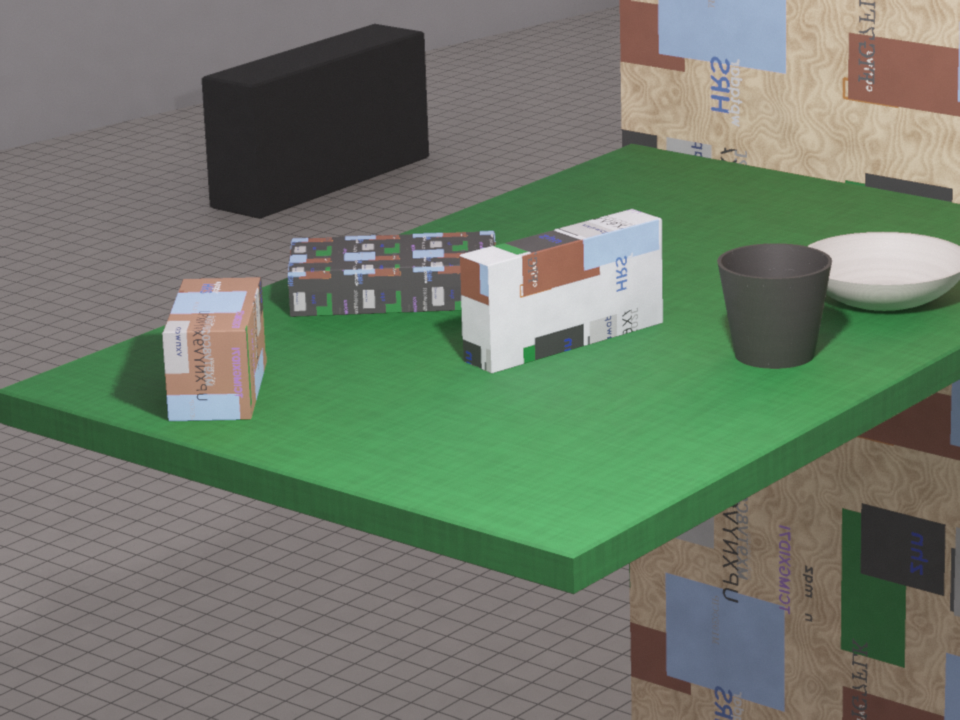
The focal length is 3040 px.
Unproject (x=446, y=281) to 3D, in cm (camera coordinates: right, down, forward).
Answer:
(-2.8, -6.6, 254.4)

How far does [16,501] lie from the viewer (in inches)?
165.59

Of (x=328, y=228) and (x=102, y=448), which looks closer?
(x=102, y=448)

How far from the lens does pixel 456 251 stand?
257.4cm

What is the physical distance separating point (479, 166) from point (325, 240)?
309.6cm

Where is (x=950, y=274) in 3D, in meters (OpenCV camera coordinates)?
(0.386, -0.070, 2.488)

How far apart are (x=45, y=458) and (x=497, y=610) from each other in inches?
33.89

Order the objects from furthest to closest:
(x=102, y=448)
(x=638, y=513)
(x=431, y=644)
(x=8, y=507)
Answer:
1. (x=8, y=507)
2. (x=431, y=644)
3. (x=102, y=448)
4. (x=638, y=513)

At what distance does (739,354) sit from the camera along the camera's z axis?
240.8 cm

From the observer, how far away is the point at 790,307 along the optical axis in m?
2.368

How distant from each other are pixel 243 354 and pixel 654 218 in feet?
1.247

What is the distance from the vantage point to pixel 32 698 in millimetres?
3620

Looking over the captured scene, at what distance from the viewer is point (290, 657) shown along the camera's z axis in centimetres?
370.4

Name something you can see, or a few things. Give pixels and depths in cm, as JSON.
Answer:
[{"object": "bowl", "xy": [889, 269], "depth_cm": 258.8}]

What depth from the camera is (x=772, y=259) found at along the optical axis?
2.439m

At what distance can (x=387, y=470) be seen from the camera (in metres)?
2.219

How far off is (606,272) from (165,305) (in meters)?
2.608

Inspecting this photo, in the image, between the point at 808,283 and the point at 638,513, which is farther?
the point at 808,283
